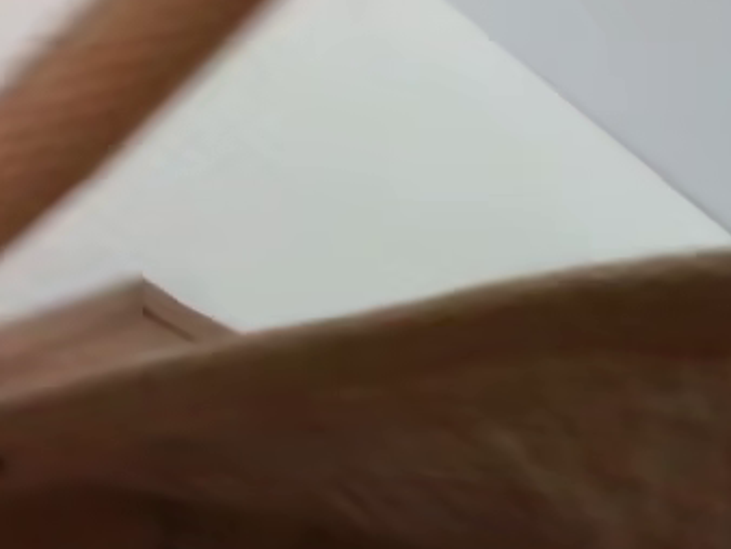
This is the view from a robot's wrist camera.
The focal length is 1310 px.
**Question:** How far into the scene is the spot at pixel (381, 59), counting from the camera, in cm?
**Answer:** Its depth is about 68.6 centimetres.

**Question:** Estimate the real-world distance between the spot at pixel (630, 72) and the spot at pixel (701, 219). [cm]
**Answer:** approx 9.2 centimetres

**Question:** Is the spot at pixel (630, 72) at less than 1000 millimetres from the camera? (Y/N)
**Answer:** Y.

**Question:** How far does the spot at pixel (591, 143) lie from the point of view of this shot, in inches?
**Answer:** Approximately 24.7 inches.

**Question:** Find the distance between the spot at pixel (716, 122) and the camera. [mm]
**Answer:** That's 569 millimetres.

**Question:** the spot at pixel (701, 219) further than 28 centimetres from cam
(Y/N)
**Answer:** Y.

